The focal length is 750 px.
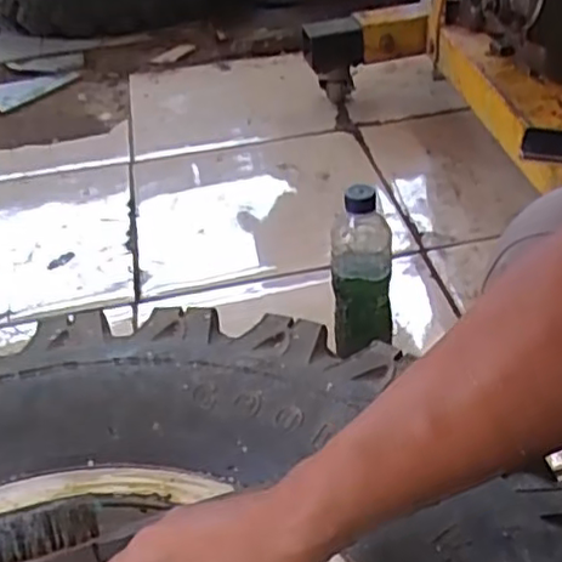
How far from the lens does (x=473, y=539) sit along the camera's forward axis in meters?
0.44

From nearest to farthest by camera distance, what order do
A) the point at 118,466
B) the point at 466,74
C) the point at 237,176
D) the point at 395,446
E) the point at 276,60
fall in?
the point at 395,446 → the point at 118,466 → the point at 466,74 → the point at 237,176 → the point at 276,60

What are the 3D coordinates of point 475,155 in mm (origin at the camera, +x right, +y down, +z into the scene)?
(323, -208, 1225)

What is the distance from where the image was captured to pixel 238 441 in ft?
1.77

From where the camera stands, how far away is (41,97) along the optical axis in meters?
1.57

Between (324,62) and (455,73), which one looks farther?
(324,62)

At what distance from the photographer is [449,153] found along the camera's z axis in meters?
1.24

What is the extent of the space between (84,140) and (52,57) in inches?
15.22

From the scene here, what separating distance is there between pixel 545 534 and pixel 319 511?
0.599 feet

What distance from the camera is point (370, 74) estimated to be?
1.41 metres

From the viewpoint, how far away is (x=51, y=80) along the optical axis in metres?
1.62

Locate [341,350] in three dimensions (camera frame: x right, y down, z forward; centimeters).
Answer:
(7.1, 8.0, 86.3)

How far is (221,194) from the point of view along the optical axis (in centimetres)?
118.1

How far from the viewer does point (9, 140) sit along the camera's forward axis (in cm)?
141.2

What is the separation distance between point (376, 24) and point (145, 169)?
1.569ft

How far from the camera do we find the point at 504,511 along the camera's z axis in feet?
1.50

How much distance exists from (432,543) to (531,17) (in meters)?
0.76

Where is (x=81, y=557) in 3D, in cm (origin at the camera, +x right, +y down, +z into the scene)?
(-13.0, 18.2, 49.5)

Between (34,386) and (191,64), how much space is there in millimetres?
1223

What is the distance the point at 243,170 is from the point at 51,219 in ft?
1.04

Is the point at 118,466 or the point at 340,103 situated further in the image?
the point at 340,103

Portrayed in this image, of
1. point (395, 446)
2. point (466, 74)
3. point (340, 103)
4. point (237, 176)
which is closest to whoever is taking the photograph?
point (395, 446)

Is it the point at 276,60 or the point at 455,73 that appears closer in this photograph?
the point at 455,73
